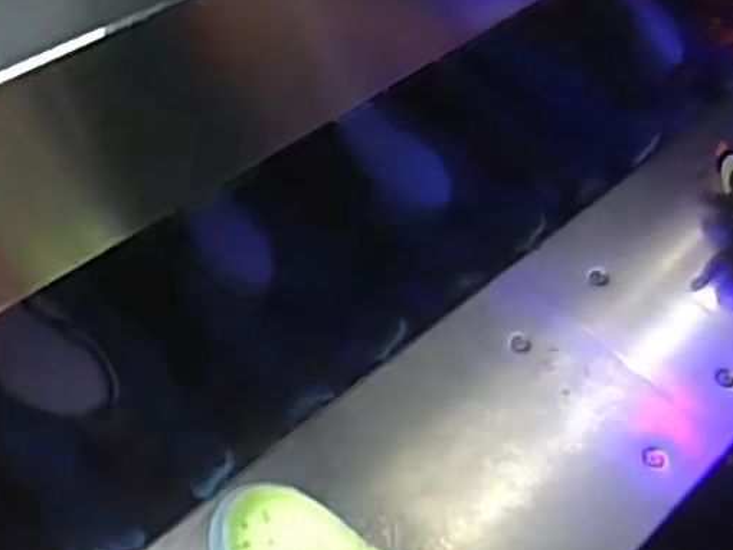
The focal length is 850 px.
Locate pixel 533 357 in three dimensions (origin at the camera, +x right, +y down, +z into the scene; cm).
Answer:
(14.3, 7.1, 72.0)

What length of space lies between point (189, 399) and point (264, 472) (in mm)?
143

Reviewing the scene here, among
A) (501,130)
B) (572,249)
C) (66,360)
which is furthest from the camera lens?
(501,130)

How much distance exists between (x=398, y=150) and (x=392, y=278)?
0.13 metres

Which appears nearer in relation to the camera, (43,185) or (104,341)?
(43,185)

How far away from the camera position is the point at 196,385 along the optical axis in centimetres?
77.3

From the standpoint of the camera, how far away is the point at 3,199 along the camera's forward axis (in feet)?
1.98

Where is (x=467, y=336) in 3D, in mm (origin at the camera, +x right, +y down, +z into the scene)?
(87, 53, 727)

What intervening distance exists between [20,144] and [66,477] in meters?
0.26

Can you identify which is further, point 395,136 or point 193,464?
point 395,136

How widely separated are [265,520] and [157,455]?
7.57 inches

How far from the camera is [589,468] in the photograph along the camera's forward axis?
666mm

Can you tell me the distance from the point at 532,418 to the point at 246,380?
0.26 metres

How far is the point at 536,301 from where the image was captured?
2.484 feet

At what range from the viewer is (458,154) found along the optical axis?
1045 millimetres

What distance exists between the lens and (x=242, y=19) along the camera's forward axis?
0.77 m

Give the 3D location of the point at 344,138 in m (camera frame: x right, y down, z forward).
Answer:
(-0.020, -0.132, 0.832)

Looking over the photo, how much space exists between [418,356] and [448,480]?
0.11 meters

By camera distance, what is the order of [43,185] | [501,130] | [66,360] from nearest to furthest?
[43,185] < [66,360] < [501,130]

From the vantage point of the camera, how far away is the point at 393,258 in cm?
86.5

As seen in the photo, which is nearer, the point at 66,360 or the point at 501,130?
the point at 66,360

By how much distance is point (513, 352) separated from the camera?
72.2cm

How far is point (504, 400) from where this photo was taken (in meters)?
0.69
